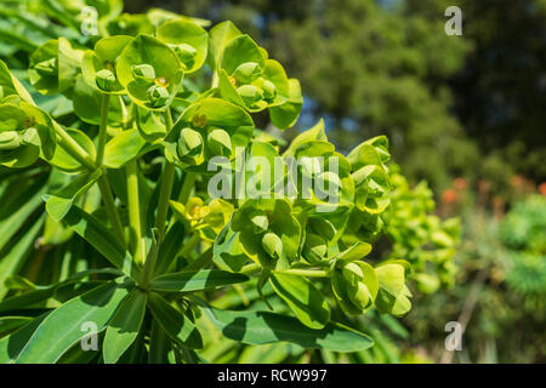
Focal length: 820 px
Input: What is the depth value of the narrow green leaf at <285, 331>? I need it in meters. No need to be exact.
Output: 0.27 meters
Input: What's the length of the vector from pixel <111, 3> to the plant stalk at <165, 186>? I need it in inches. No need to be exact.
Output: 5 inches
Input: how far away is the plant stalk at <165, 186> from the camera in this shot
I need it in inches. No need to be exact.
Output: 10 inches
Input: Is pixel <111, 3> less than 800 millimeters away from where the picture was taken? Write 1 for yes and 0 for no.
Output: 1
